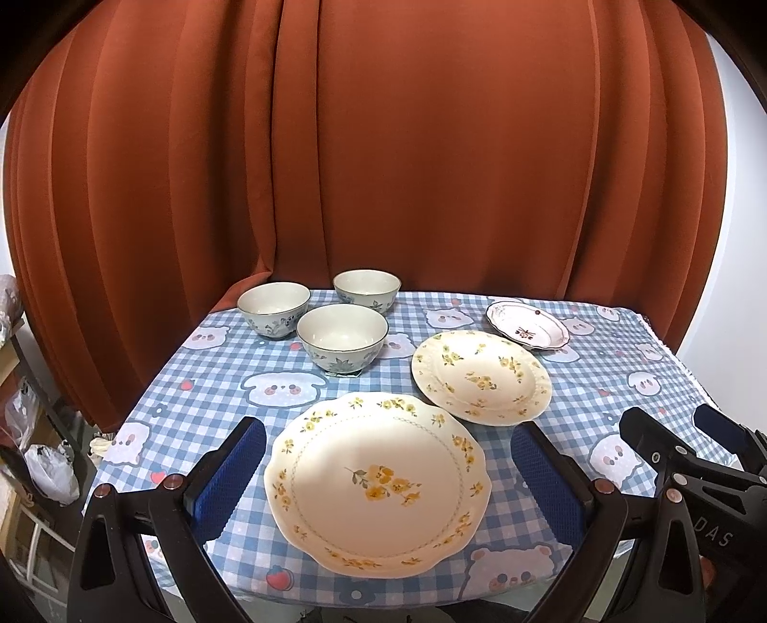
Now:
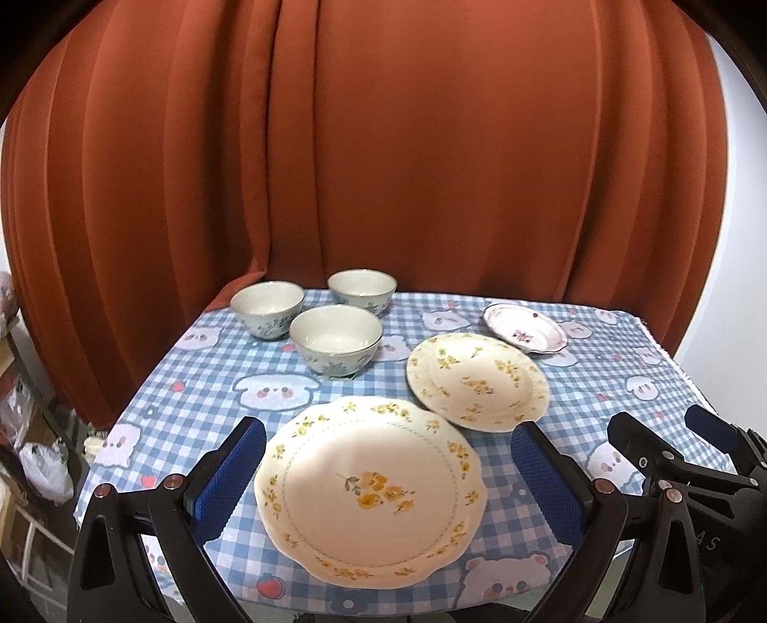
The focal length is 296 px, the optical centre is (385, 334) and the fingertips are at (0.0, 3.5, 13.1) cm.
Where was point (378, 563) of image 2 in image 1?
[386, 553]
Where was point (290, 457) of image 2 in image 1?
[299, 451]
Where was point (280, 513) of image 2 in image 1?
[289, 506]
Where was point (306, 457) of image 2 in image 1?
[314, 452]
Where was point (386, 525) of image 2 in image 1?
[393, 517]
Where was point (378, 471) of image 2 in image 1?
[385, 464]
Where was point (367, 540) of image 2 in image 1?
[374, 531]
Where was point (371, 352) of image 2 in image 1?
[377, 349]
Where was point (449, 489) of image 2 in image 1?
[454, 481]
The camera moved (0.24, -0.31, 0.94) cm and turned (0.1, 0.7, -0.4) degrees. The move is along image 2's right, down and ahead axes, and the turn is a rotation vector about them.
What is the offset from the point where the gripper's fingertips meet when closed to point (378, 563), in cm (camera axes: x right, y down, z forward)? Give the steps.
Match in image 1: (386, 553)
Lens distortion: too large to triangulate
Depth by eye ≈ 19.2 cm
Right of the camera ≈ -0.6 cm
Down from the camera ≈ 19.1 cm
Offset = (right, down, depth) − fingertips = (-0.6, 19.1, 19.2) − (0.0, 3.5, 13.1) = (-0.6, 15.6, 6.1) cm
Between the fingers? no
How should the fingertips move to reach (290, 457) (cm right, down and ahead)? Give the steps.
Match in image 1: (299, 451)
Lens distortion: too large to triangulate
Depth by eye ≈ 27.2 cm
Right of the camera ≈ -9.7 cm
Down from the camera ≈ 12.5 cm
Offset = (right, down, depth) − fingertips = (-9.7, 12.5, 27.2) − (0.0, 3.5, 13.1) = (-9.7, 9.0, 14.1) cm
Between the fingers? no
